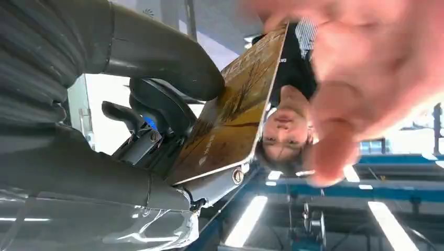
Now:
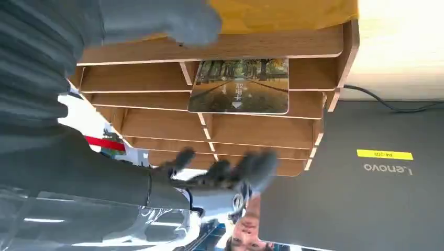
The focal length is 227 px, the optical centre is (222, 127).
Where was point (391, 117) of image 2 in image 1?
out of view
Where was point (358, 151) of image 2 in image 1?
out of view
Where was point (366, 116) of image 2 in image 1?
out of view
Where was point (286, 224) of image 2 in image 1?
out of view
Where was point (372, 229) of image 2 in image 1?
out of view
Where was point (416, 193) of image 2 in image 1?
out of view
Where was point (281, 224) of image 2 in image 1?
out of view
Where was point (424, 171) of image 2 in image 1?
out of view
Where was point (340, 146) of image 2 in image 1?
out of view
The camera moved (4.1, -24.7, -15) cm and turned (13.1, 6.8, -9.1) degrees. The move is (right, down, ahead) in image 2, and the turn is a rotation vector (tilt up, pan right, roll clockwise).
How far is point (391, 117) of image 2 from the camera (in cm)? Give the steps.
In image 1: out of view, so can't triangulate
Estimated depth ≈ 35.1 cm
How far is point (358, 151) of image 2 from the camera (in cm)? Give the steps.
In image 1: out of view, so can't triangulate
Estimated depth ≈ 33.1 cm
